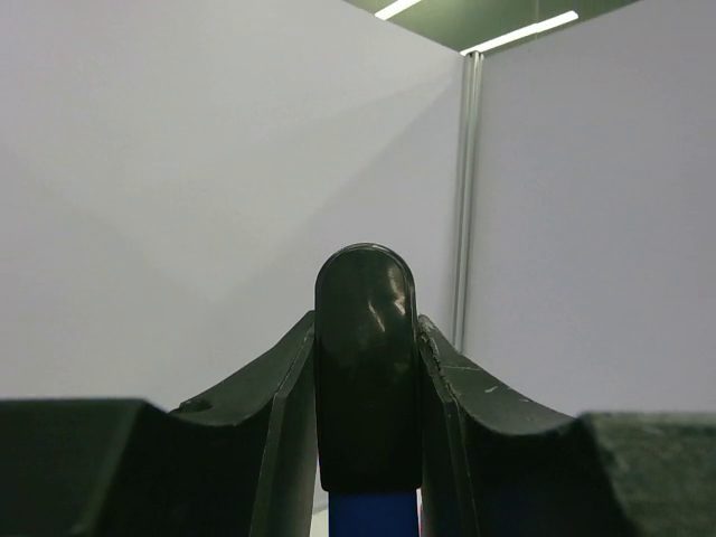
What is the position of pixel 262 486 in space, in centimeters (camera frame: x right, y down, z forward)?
(-1.5, 3.3, 6.5)

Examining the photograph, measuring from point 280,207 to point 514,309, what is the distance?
0.54 meters

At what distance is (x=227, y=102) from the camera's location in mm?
633

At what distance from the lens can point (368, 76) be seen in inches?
31.16

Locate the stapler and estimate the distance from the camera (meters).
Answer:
[364,291], 0.106 meters

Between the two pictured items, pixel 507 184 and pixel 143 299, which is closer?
pixel 143 299

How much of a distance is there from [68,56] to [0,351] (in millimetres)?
360

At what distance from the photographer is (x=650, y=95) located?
722 mm

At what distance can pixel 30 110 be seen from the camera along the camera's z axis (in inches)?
19.46

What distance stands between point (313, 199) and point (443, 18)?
1.76m

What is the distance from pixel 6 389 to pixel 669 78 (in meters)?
1.05

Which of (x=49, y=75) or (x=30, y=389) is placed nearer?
(x=49, y=75)

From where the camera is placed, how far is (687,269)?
0.69 metres

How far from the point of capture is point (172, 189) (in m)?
0.60

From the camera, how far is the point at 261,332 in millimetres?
723

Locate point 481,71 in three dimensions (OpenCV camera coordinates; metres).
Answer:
(0.267, -0.449, 0.984)

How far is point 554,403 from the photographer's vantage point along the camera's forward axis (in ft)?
2.82

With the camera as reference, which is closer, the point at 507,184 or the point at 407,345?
the point at 407,345
